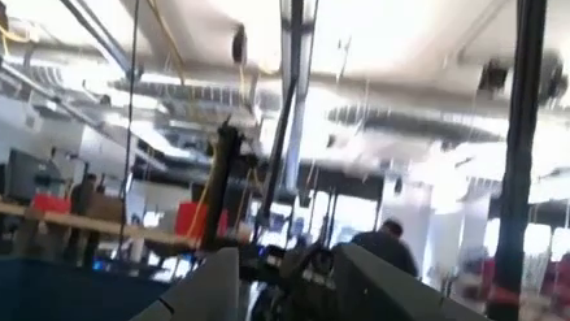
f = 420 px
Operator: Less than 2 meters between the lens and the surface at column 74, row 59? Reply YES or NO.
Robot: NO.
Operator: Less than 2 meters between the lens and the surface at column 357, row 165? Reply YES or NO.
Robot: NO.
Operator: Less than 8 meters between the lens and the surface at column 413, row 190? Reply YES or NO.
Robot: YES.
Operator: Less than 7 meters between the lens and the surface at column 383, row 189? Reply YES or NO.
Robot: YES.
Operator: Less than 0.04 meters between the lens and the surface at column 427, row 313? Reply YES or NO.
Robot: NO.
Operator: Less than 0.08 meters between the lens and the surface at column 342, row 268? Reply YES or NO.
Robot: NO.
